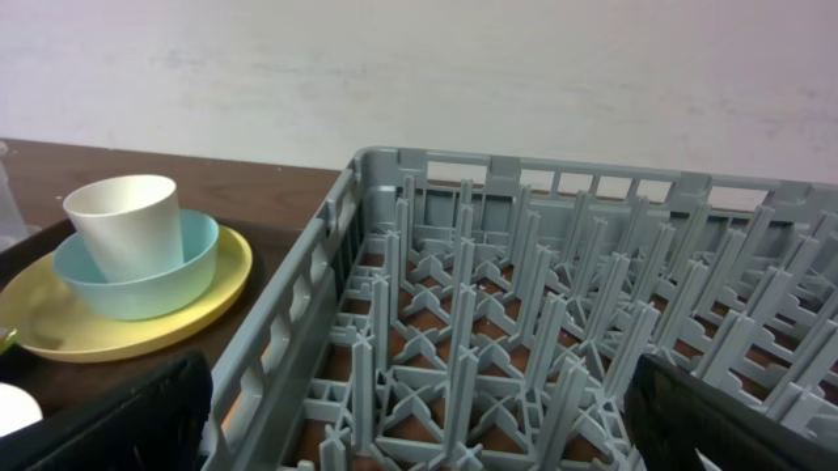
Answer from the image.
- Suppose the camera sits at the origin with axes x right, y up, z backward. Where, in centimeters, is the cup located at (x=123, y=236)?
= (-21.4, -0.2, -30.9)
